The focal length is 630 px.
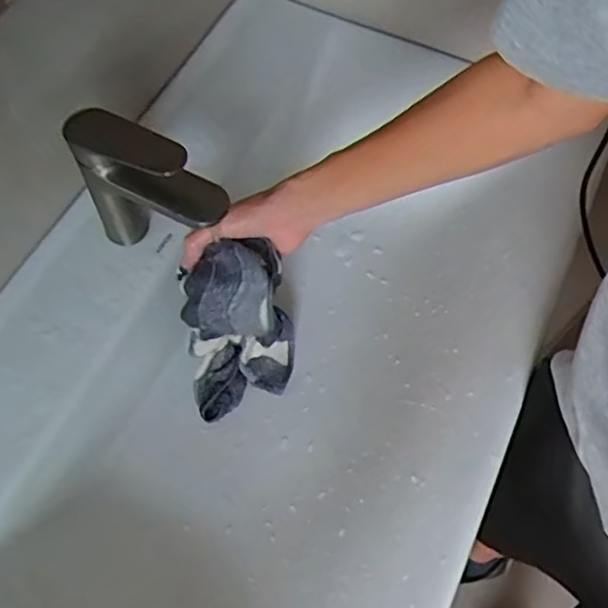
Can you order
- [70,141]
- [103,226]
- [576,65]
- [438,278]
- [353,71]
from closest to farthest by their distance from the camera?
[576,65], [70,141], [103,226], [438,278], [353,71]

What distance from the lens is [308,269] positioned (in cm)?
80.5

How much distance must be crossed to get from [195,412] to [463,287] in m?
0.33

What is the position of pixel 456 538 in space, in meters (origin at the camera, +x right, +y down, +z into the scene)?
(0.131, 0.201, 0.537)

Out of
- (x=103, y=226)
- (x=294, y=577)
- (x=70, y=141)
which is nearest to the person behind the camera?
(x=70, y=141)

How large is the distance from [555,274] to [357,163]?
0.846ft

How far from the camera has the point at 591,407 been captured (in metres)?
0.45

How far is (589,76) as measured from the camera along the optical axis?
1.232 ft

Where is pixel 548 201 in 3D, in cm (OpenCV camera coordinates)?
(26.6, -11.2, 68.3)

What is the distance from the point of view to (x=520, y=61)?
40.7 centimetres

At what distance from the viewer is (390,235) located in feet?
2.63

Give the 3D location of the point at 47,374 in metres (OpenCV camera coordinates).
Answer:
(-0.246, 0.068, 0.603)

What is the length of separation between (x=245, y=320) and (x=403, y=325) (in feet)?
0.65

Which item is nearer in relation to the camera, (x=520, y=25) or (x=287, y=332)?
(x=520, y=25)

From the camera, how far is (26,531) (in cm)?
57.0

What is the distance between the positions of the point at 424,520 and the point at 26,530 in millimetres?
359

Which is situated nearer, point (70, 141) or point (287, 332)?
point (70, 141)

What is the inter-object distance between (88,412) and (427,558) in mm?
345

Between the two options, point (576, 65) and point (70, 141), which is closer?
point (576, 65)

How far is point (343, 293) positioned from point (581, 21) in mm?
471

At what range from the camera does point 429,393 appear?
0.63 meters

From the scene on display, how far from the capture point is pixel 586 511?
1.731 feet

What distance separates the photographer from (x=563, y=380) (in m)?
0.51
